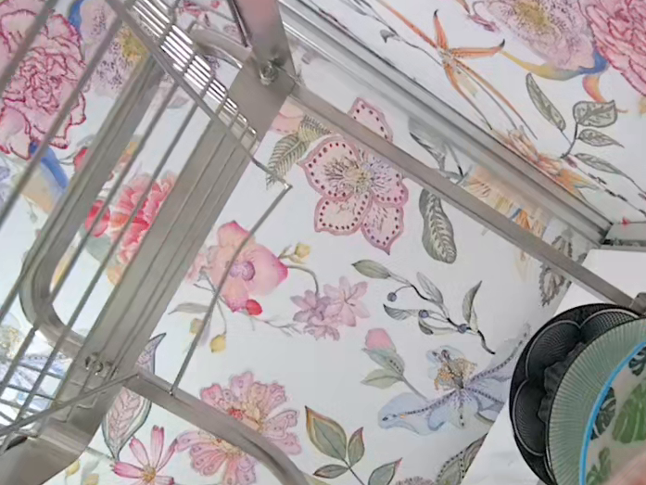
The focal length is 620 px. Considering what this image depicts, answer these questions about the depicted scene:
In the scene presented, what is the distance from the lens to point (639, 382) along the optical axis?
22.7cm

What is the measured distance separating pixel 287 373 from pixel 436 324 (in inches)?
8.14

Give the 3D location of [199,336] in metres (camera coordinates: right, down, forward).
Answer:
(-0.148, 0.118, 0.870)

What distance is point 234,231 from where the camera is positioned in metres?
0.865

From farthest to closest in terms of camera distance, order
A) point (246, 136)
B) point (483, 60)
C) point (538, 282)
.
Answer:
point (538, 282), point (483, 60), point (246, 136)

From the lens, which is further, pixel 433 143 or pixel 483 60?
pixel 433 143

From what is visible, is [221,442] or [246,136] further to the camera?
[221,442]

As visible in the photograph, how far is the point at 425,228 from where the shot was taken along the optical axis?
845mm

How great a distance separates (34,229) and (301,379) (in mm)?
351

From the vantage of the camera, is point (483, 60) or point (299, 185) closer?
point (483, 60)

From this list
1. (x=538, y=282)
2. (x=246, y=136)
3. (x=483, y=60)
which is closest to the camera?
(x=246, y=136)

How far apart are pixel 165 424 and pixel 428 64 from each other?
542 mm

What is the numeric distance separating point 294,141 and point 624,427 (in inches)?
26.20

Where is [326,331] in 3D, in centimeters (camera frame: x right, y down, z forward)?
(1.0, 11.3, 85.7)

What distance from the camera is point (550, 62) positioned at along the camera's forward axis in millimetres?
508

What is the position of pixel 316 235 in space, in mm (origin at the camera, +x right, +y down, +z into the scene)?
(-1, -6, 857)

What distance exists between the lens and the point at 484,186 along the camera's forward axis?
0.836 metres

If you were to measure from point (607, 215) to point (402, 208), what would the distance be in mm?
273

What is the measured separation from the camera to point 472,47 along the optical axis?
0.600 metres

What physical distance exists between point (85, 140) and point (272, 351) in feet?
1.042

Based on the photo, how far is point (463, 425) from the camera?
843 mm

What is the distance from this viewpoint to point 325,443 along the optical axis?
0.860m

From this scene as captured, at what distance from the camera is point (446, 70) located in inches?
27.88
